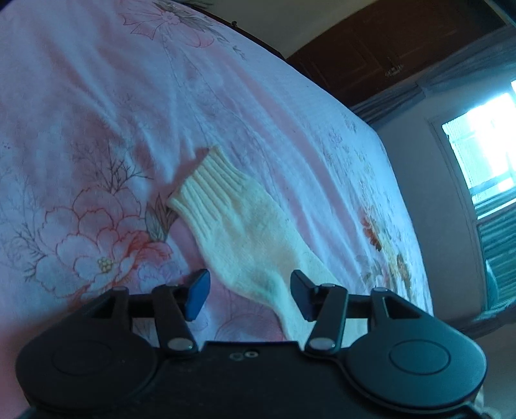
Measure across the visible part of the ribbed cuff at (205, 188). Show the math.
Real size ≈ 4.1 cm
Endpoints: (190, 175), (231, 211)
Apparent size = √((231 − 190)² + (211 − 175)²) = 55 px
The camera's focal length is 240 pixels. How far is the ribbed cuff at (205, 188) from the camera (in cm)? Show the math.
Depth = focal length × real size / apparent size = 240 × 4.1 / 55 = 17.9 cm
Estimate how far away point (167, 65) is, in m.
0.177
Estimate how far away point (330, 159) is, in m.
0.364
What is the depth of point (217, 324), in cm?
14.1
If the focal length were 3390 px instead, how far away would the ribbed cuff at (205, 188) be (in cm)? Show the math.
Depth = focal length × real size / apparent size = 3390 × 4.1 / 55 = 252.7 cm
